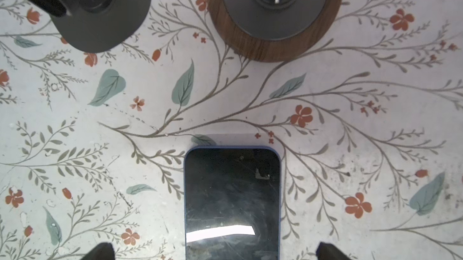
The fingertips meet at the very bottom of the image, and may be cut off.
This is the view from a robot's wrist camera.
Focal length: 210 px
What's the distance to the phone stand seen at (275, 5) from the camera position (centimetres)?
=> 14.4 cm
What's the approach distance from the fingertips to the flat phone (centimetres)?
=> 5.2 cm
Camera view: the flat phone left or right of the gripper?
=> Right
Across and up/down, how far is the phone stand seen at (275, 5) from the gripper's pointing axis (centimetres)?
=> 3.9 cm to the right, then 9.7 cm up
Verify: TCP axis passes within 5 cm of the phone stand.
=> No
